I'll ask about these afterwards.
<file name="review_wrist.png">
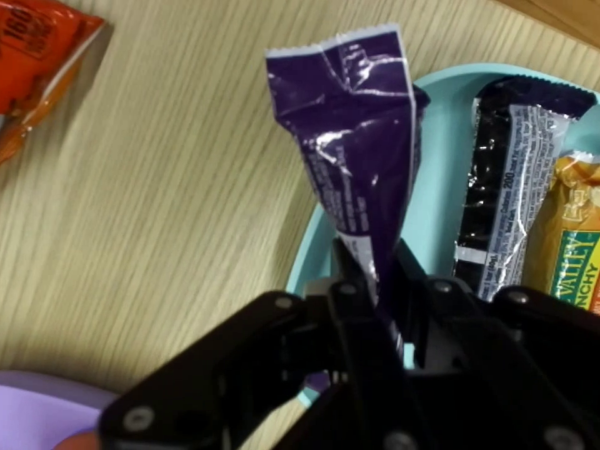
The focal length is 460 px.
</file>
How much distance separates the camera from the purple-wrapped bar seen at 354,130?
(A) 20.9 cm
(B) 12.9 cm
(B) 12.9 cm

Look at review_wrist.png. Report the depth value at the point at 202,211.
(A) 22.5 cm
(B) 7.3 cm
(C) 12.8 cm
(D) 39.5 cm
(A) 22.5 cm

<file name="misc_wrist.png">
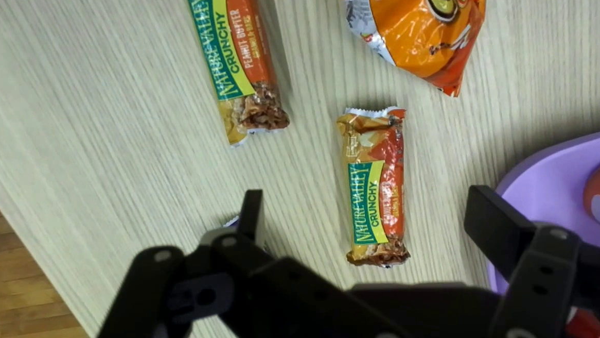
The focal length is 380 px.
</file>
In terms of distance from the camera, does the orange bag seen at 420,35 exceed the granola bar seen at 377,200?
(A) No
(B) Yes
(A) No

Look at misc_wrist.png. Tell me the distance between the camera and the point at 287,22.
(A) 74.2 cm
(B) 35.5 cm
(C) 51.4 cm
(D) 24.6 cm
(D) 24.6 cm

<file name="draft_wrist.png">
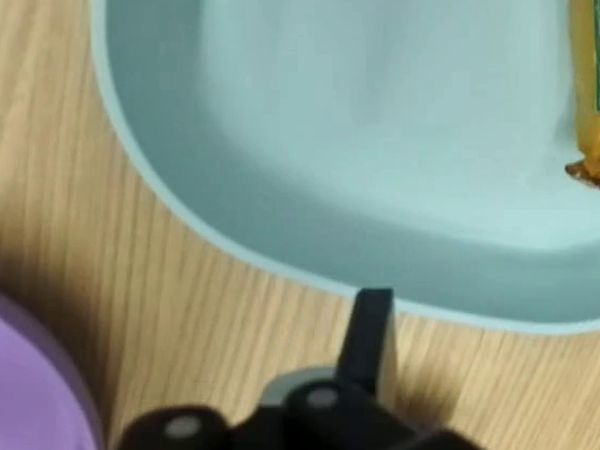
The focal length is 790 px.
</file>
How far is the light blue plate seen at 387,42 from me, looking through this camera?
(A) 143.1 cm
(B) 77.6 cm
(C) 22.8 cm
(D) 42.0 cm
(C) 22.8 cm

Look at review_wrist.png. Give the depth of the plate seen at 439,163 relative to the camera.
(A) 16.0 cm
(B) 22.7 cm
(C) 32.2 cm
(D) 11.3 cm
(B) 22.7 cm

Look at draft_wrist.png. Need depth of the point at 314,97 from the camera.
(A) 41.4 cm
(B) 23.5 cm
(B) 23.5 cm

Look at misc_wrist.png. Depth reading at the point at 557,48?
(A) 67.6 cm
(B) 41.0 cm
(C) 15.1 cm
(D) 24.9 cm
(D) 24.9 cm

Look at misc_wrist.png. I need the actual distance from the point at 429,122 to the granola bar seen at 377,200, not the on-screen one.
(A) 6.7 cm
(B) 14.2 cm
(A) 6.7 cm

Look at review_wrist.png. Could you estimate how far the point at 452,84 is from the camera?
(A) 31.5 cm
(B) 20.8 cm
(B) 20.8 cm

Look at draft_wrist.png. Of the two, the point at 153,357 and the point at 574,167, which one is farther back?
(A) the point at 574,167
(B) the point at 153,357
(B) the point at 153,357

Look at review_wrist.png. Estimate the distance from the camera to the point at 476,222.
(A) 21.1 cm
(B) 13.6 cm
(A) 21.1 cm

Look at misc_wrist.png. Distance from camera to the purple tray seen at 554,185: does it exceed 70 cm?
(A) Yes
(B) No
(B) No

